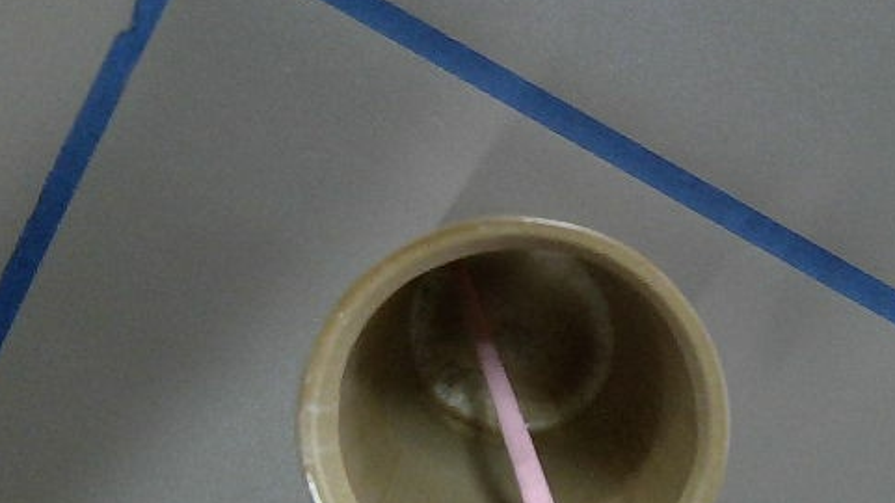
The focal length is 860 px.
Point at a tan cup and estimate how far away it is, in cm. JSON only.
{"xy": [607, 351], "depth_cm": 28.5}
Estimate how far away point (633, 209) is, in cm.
28.6
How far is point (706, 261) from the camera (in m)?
0.29
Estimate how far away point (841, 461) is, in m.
0.30
